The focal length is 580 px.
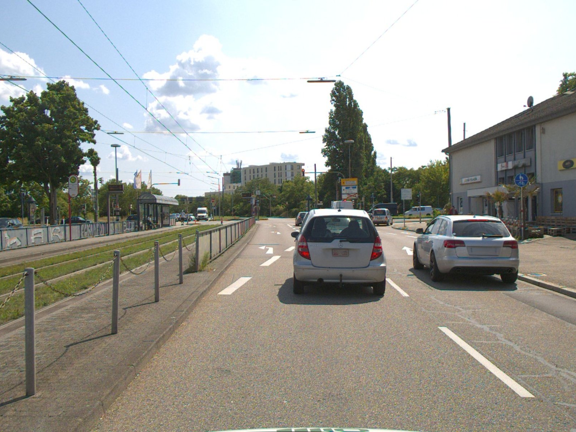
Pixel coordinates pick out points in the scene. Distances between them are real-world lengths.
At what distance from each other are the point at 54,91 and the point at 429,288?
176 feet

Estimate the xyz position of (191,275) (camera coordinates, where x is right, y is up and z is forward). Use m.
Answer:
(-2.15, -1.28, 13.02)

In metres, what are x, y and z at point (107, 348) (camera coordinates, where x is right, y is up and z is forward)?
(-1.85, -1.29, 5.97)

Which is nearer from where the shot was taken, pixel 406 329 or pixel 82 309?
pixel 406 329

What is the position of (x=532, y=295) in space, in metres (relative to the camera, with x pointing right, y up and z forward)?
(4.57, -1.41, 10.83)

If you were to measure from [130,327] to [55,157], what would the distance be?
49.0 meters

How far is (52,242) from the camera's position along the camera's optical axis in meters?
29.7

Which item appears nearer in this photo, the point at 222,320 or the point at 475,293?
the point at 222,320

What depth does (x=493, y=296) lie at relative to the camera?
1086 centimetres

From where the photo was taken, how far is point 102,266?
17.7 meters

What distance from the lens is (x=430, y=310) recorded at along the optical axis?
377 inches

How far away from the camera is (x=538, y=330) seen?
302 inches

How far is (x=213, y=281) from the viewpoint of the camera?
1192 centimetres

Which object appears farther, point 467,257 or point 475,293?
point 467,257

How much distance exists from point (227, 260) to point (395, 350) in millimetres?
11247

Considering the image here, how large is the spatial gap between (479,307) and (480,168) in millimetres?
40017

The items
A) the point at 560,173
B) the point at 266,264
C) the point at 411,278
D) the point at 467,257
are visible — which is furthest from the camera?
the point at 560,173

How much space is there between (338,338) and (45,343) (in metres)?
3.34

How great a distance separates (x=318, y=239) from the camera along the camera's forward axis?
10373 millimetres

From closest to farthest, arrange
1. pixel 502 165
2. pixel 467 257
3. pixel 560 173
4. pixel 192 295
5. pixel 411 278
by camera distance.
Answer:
1. pixel 192 295
2. pixel 467 257
3. pixel 411 278
4. pixel 560 173
5. pixel 502 165

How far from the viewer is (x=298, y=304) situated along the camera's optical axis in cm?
974

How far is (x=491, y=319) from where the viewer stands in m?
8.45

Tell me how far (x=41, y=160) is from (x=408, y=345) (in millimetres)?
53496
